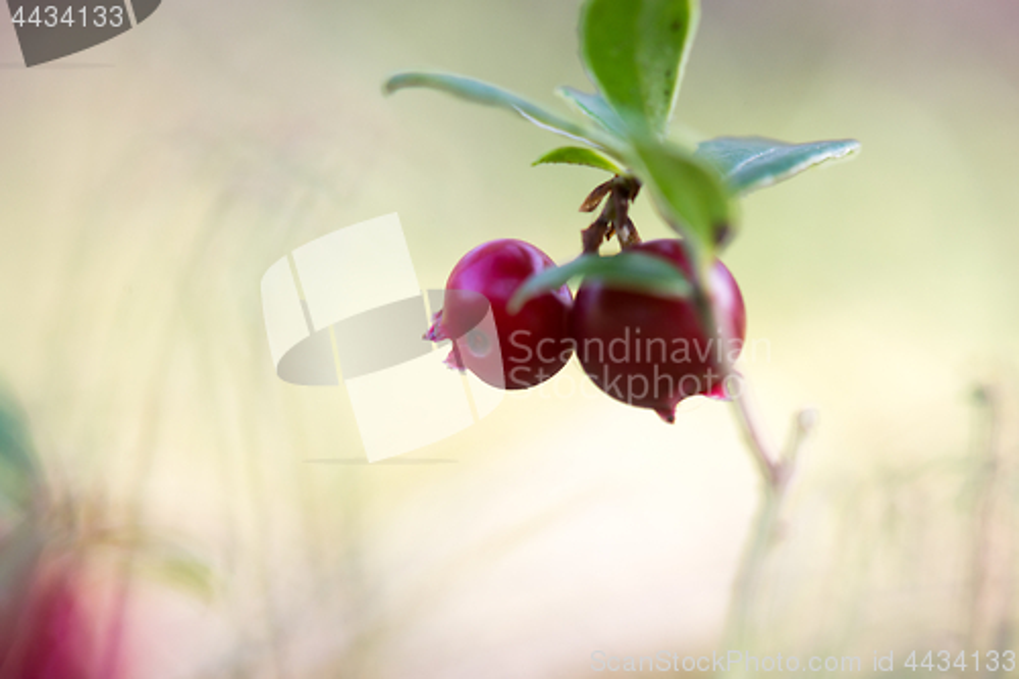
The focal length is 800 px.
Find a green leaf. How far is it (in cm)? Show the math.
Pixel: (496, 100)
Edges: (392, 76), (612, 141)
Span in pixels = √((612 - 392)² + (141 - 76)²) = 229 px
Real span ≈ 1.1 cm
Distance from the camera = focal length · real span / span in pixels = 800 · 1.1 / 229 = 3.8 cm
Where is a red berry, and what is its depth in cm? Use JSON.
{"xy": [657, 337], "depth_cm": 4.1}
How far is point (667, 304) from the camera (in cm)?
4.1
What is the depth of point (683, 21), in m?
0.040
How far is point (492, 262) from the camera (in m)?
0.047
